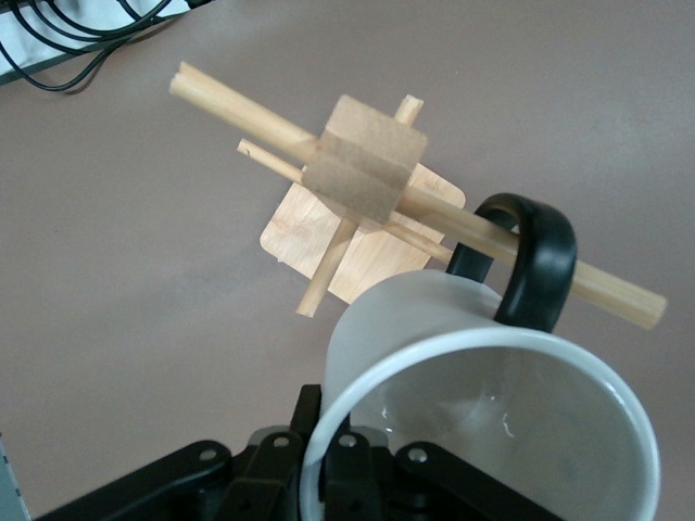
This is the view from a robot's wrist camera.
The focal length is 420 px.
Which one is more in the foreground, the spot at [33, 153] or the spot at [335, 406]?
the spot at [335, 406]

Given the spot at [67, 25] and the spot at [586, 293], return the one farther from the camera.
the spot at [67, 25]

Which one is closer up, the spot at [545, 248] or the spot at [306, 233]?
the spot at [545, 248]

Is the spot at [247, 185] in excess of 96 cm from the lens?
no

